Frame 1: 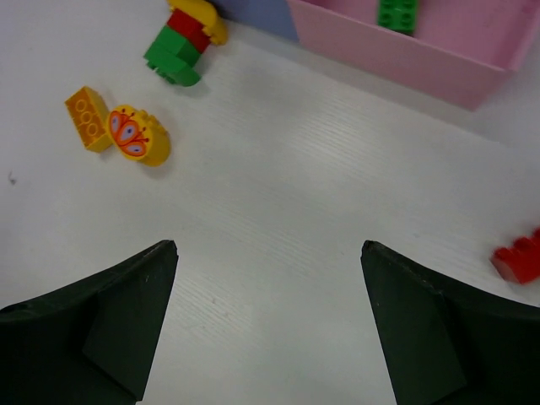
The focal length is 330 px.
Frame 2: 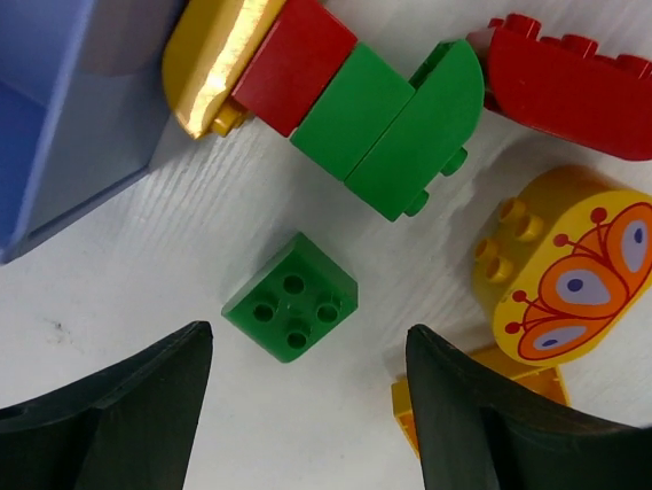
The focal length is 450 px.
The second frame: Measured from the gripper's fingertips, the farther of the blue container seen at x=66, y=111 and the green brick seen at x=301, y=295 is the blue container.
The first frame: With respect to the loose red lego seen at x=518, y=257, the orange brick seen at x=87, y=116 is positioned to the left in the frame.
